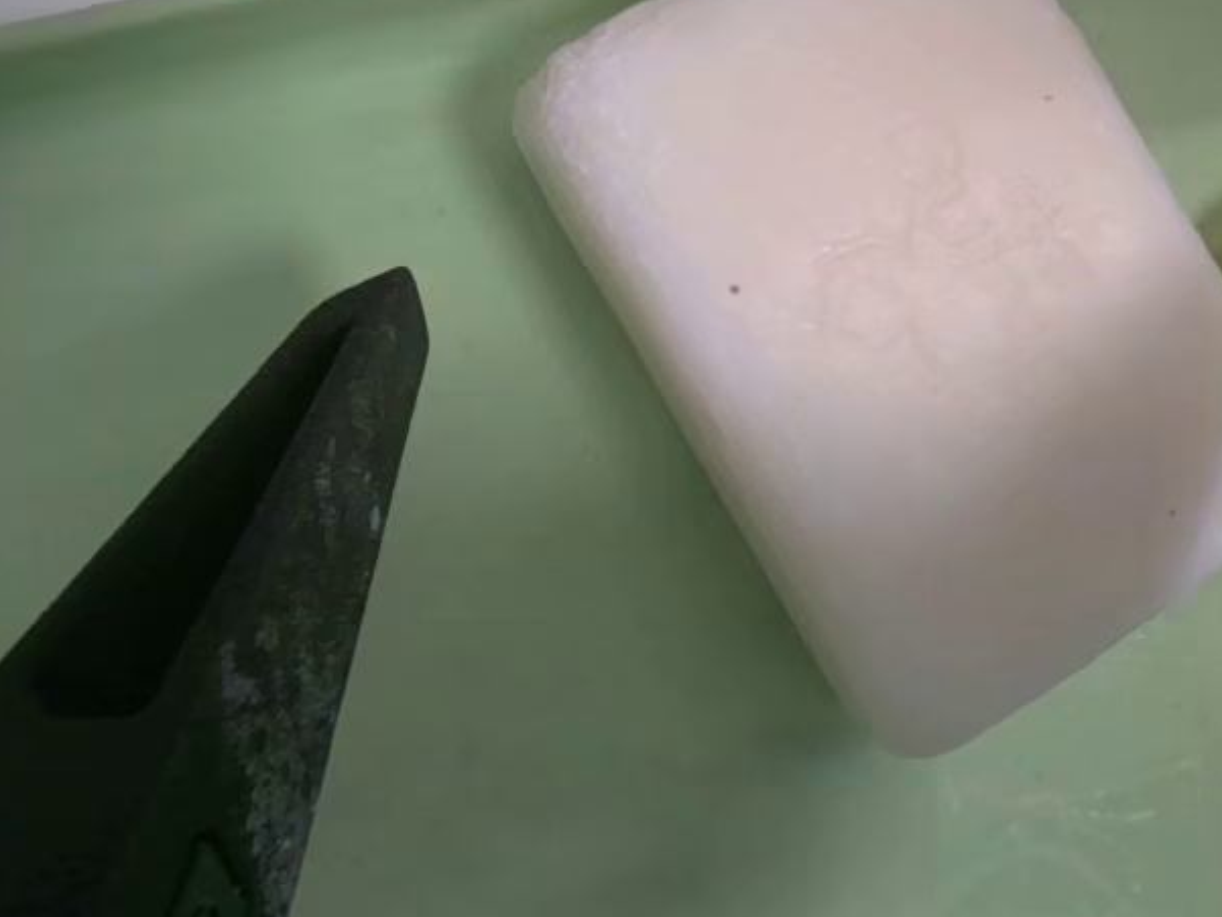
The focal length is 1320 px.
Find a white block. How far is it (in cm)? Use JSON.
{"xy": [848, 171], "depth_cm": 13.9}
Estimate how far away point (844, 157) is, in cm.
13.9
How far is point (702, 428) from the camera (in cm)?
13.8
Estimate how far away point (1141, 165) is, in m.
0.15
